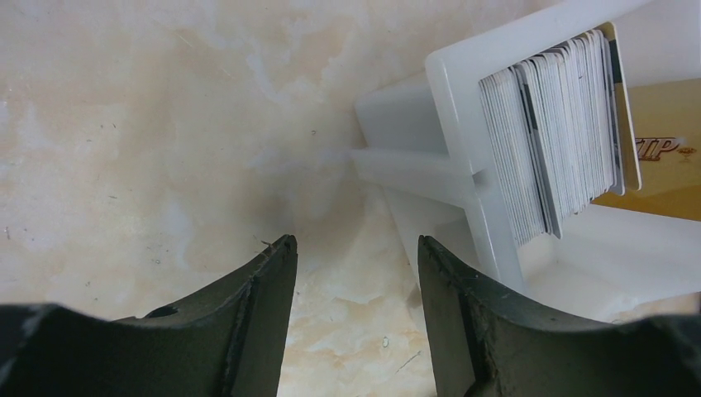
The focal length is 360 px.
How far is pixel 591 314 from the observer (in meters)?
0.195

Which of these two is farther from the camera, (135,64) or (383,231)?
(383,231)

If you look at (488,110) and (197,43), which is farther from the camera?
(197,43)

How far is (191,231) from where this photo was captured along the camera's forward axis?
141mm

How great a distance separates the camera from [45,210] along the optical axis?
0.120 metres

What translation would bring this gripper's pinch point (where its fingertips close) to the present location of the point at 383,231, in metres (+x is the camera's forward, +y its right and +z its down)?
(0.028, 0.013, -0.003)

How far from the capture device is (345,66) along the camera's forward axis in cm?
15.6

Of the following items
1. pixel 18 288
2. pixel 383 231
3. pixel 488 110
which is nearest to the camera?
pixel 488 110

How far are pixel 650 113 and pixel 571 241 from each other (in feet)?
0.378

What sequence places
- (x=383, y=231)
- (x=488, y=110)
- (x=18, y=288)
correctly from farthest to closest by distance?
(x=383, y=231) > (x=18, y=288) > (x=488, y=110)

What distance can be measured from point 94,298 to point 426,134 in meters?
0.133

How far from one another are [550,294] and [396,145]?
0.151 meters

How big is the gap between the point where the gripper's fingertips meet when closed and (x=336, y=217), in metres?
0.022

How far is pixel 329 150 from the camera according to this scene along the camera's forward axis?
15.9 centimetres

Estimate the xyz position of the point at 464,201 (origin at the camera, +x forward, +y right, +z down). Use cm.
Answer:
(10.0, 3.0, 0.1)

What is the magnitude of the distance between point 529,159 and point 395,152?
46mm

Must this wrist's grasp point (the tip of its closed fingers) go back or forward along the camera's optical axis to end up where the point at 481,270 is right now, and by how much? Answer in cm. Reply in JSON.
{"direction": "back", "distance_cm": 4.0}

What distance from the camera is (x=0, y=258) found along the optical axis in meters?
0.118

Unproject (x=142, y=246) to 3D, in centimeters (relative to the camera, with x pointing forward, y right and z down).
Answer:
(13.5, -8.1, 1.8)

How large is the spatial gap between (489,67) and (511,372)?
71mm

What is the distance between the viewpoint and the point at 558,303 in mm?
207

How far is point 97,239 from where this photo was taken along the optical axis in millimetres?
128

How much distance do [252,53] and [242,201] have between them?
59 millimetres

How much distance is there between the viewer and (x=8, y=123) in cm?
11.3

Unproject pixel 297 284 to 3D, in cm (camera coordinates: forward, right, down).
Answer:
(16.3, -2.7, 3.9)

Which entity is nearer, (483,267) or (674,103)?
(483,267)

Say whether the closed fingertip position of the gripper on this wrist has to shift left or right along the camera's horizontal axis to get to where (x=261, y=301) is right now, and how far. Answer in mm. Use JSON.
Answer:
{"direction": "left", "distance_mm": 25}
